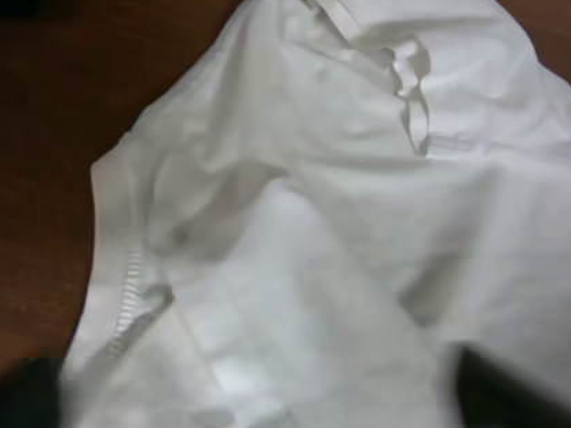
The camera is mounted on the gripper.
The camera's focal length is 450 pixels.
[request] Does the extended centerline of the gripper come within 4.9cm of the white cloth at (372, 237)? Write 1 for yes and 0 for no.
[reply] 0
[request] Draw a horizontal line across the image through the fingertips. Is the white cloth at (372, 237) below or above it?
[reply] Above.
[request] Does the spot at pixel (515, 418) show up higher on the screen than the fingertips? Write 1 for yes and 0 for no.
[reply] 0.
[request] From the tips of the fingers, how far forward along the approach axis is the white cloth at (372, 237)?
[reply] 12.0cm.
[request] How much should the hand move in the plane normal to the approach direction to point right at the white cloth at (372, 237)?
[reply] Right: 5.4cm, then down: 3.6cm.
